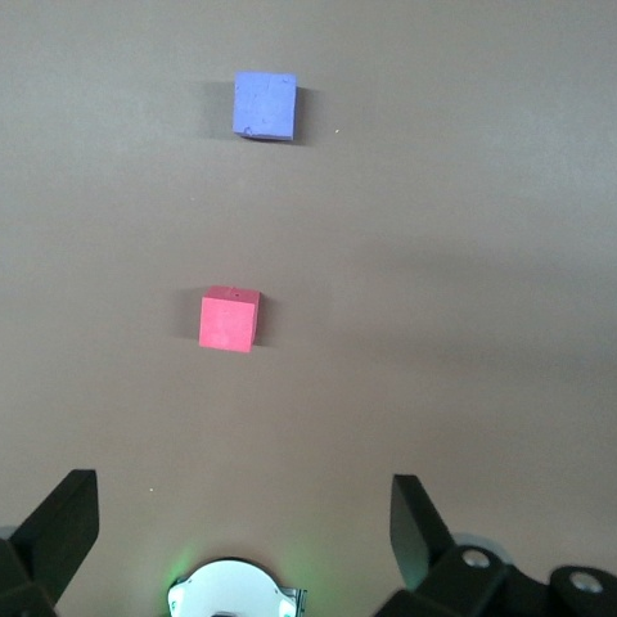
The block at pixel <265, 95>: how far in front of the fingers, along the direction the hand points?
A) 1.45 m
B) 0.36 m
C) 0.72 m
B

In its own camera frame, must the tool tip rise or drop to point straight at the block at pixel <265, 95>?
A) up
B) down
A

